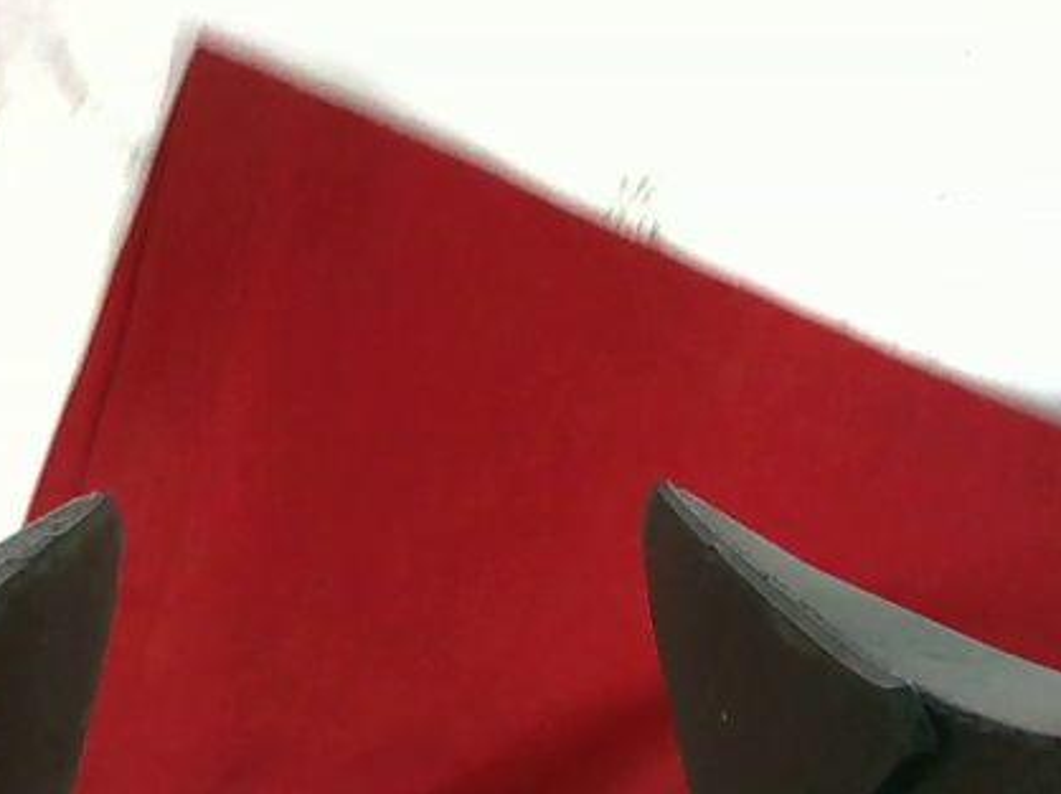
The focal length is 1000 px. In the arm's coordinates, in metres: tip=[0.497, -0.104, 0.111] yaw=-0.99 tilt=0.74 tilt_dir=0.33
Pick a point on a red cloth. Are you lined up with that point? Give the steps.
Red cloth: pixel (387, 397)
Going straight down, the gripper lands at: (298, 409)
Gap right in the picture ≈ 0.021 m
Gap up in the picture ≈ 0.002 m
Picture right, in the arm's axes = (cos(yaw), sin(yaw)) = (cos(-0.99), sin(-0.99)) = (0.549, -0.836)
Picture up, in the arm's axes = (-sin(yaw), cos(yaw)) = (0.836, 0.549)
Move = gap right × picture right + gap up × picture up = 0.021 × (0.549, -0.836) + 0.002 × (0.836, 0.549) = (0.013, -0.016) m
New position = tip + move = (0.497, -0.104) + (0.013, -0.016) = (0.510, -0.120) m
Distance to move = √(0.013² + (-0.016)²) = 0.021 m
Lined up (within 0.02 m)? 0.021 ≥ 0.02, so no
